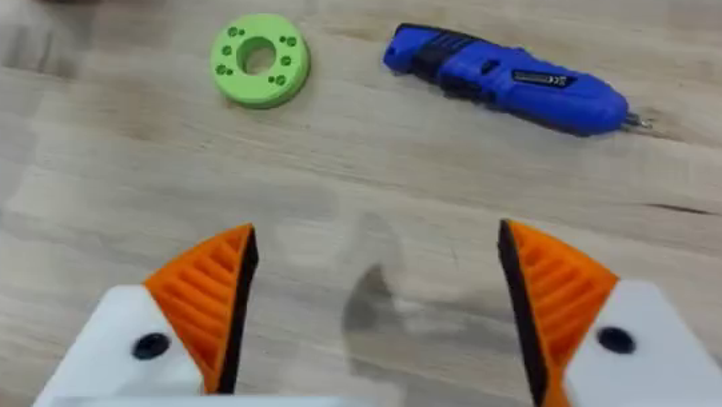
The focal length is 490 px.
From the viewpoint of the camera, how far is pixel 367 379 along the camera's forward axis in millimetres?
406

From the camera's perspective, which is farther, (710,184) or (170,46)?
(170,46)

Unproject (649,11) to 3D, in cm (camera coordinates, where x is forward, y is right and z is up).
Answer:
(43.2, 25.8, 17.3)

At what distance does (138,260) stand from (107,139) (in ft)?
0.403

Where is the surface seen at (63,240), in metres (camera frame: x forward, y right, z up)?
(0.458, -0.276, -0.035)

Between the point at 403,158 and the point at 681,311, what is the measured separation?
25.8 centimetres

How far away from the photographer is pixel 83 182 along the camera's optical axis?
1.531 feet

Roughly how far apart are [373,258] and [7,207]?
353mm

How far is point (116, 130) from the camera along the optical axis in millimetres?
472

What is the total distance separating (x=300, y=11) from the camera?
47.1cm

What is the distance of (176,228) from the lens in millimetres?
448

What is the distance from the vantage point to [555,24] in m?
0.440

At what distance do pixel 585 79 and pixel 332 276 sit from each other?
0.866 ft

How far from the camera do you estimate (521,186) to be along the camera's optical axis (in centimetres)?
41.9

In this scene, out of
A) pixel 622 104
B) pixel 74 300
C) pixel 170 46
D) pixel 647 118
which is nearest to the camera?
pixel 622 104

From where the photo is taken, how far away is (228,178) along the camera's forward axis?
451 millimetres

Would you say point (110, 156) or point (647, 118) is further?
point (110, 156)
